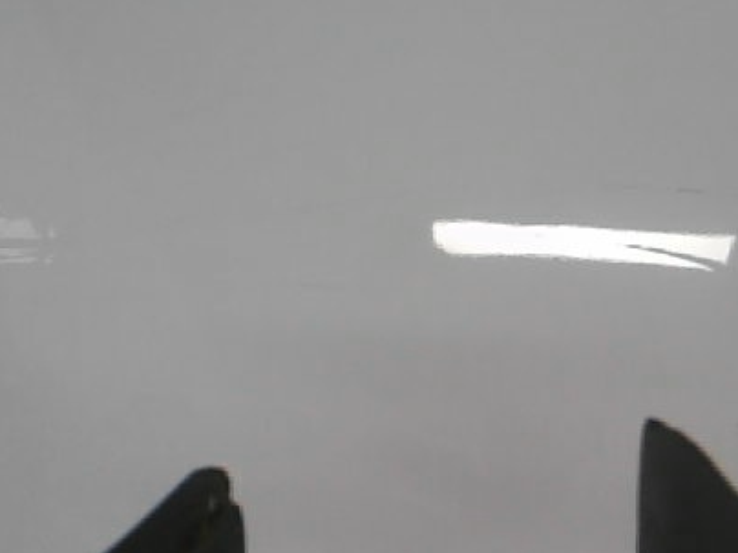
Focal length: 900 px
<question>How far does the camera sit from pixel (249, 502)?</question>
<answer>Approximately 40.8 cm.</answer>
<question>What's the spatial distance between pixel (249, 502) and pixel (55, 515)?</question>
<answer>It's about 9.0 cm.</answer>
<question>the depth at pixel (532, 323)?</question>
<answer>Pixel (532, 323) sits about 38.7 cm away.</answer>
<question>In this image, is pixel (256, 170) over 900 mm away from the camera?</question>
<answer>nope</answer>
